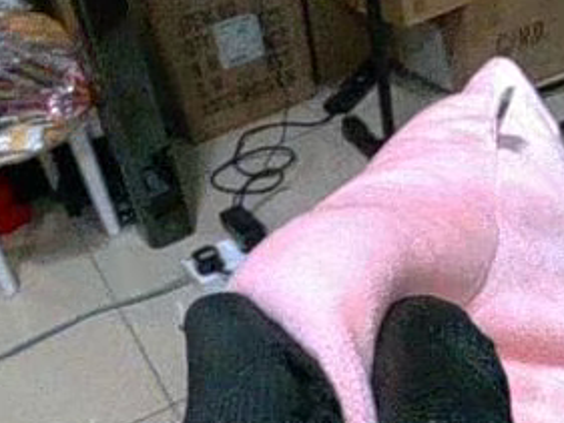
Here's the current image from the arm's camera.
Operator: Can you estimate how far pixel (125, 125) is from pixel (133, 389)? Use millimeters. A rough figure will do.
Robot: 416 millimeters
Operator: which one closer to camera, pixel (332, 249) or pixel (123, 77)?
Robot: Pixel (332, 249)
Operator: For this image, determine the depth of pixel (302, 289). Use millimeters. A rough figure will do.
Robot: 85 millimeters
Operator: Distance of pixel (552, 319) from the lens? Use millimeters. A rough figure will do.
Robot: 127 millimeters
Operator: 100 millimeters — is pixel (326, 415) closer than that to the camera?
Robot: Yes
Operator: How far does the camera sit from pixel (125, 125)? Use millimeters. A rough figure will do.
Robot: 1282 millimeters
